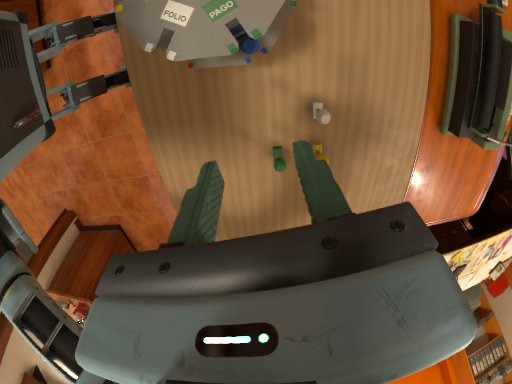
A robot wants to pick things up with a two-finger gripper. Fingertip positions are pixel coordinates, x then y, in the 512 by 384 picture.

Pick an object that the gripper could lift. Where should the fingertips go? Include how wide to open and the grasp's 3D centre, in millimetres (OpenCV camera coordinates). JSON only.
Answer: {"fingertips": [[275, 173], [283, 143]], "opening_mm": 65, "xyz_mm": [44, -61, 420]}

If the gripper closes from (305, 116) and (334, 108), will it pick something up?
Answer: Yes

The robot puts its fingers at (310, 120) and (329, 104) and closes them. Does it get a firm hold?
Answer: Yes

